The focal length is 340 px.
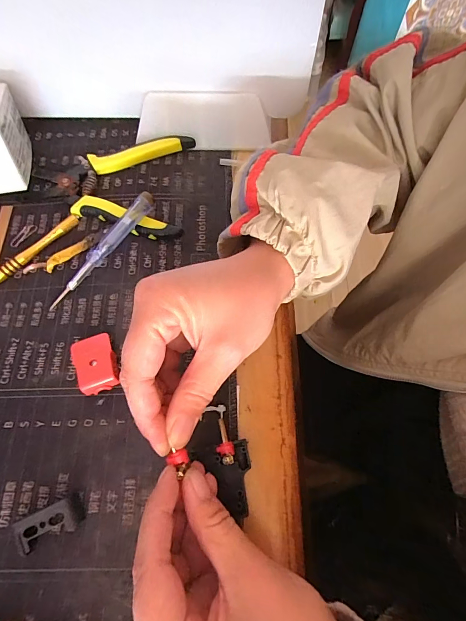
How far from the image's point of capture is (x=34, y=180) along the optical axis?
0.326 m

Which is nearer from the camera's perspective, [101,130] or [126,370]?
[126,370]

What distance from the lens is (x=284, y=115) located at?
339mm

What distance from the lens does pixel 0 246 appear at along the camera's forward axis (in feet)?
0.986

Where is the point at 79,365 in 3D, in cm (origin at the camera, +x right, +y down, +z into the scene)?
(-11.2, 4.0, 24.6)

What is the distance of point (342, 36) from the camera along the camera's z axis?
1343 millimetres

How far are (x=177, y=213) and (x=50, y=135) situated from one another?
172mm

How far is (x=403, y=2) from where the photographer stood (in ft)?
4.268

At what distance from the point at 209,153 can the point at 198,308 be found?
0.227m

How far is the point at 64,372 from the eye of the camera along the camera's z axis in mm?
255

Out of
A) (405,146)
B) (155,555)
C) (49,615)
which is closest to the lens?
(155,555)

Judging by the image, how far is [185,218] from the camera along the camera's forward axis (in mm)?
310

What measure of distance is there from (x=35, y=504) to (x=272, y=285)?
211mm

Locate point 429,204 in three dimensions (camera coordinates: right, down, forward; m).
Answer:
(0.145, -0.078, 0.249)

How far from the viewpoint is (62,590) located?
20.5cm

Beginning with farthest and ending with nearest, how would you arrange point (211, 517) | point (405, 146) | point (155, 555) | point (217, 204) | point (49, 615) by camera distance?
point (217, 204)
point (405, 146)
point (49, 615)
point (211, 517)
point (155, 555)

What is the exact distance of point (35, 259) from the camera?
0.970 ft

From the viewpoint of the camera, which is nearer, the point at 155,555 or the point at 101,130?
the point at 155,555

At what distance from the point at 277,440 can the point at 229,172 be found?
0.249 metres

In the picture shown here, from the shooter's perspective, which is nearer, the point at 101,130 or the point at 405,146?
the point at 405,146

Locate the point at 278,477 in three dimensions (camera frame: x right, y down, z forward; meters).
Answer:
(0.031, 0.114, 0.230)

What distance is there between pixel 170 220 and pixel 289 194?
13.4 centimetres

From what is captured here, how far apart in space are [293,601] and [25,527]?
0.165 metres
